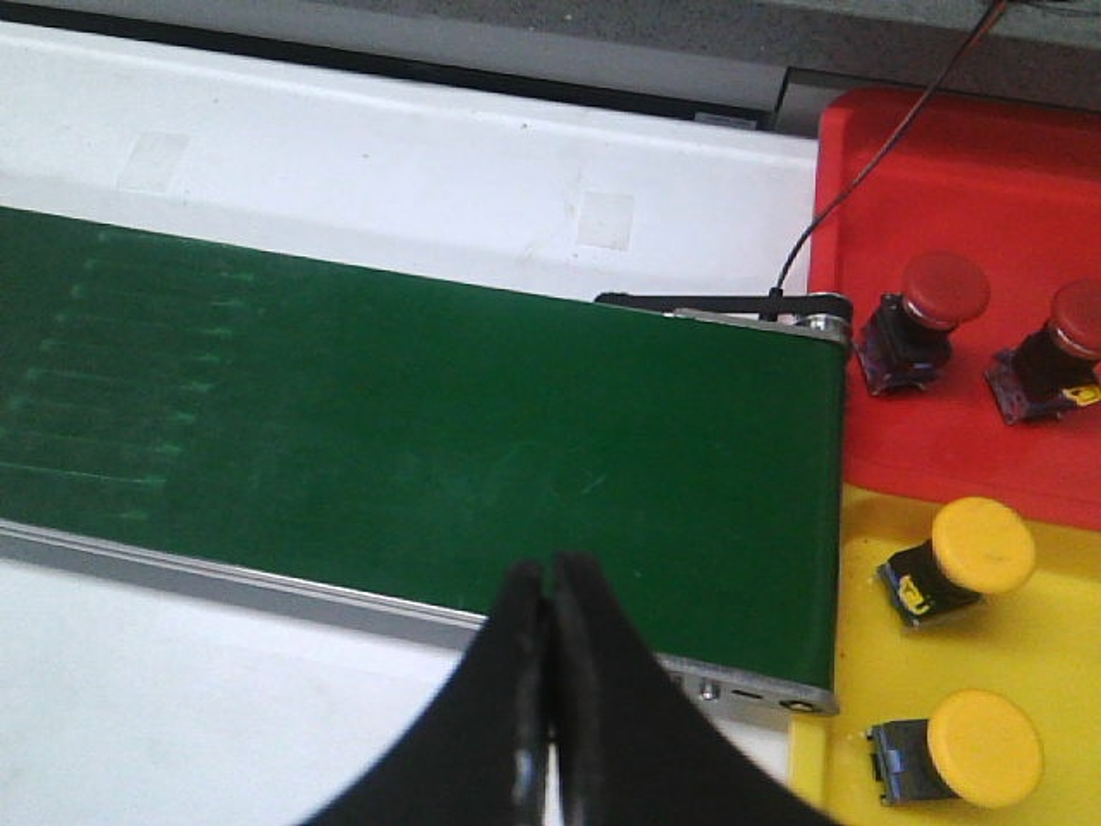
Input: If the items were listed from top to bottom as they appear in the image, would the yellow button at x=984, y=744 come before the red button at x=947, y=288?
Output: no
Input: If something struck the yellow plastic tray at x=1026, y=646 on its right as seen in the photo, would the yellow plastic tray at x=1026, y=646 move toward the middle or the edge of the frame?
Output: the middle
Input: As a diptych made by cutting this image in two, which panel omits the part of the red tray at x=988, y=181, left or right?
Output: left
